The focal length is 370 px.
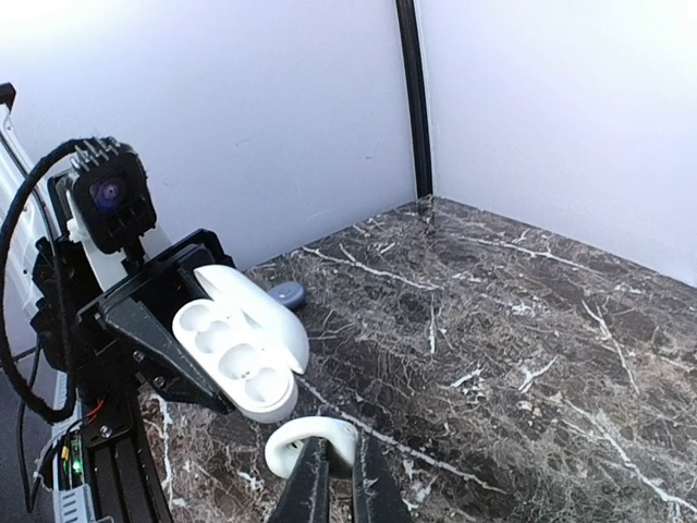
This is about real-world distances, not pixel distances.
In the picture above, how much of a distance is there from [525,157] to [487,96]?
144 millimetres

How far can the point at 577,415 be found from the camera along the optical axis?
288mm

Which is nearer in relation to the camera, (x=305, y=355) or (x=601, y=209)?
(x=305, y=355)

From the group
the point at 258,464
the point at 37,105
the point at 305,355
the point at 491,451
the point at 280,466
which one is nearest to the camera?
the point at 280,466

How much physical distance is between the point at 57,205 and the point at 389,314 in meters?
0.396

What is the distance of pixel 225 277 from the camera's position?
0.485 feet

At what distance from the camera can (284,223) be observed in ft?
2.385

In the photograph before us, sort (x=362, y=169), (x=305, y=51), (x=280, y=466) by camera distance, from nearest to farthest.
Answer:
(x=280, y=466), (x=305, y=51), (x=362, y=169)

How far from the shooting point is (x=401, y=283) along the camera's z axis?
54.0 centimetres

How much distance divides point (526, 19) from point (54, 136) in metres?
0.807

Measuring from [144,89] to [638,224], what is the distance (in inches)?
32.90

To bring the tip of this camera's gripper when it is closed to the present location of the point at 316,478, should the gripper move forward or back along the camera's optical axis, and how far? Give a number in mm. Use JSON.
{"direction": "back", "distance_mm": 22}

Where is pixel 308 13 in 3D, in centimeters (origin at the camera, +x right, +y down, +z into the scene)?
(-5.6, -47.4, 60.3)

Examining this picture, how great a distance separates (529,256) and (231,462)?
0.516 metres

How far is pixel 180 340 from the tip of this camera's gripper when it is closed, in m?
0.086

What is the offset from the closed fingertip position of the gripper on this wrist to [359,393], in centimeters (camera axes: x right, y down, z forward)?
(2.2, 8.4, 27.8)

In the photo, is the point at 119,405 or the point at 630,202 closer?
the point at 119,405

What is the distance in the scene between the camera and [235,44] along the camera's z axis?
55.2 centimetres

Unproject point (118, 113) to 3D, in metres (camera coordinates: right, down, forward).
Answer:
(-0.346, -0.234, 0.486)

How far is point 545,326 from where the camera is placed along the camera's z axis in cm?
40.6

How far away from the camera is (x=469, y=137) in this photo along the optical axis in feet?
2.405

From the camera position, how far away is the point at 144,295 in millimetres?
181

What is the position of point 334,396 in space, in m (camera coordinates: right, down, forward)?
(-0.003, 0.139, 0.373)

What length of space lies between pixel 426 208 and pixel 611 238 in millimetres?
386

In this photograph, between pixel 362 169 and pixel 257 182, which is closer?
pixel 257 182

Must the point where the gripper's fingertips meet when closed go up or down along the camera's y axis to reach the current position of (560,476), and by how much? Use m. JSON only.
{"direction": "down", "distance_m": 0.128}

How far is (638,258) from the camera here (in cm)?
49.5
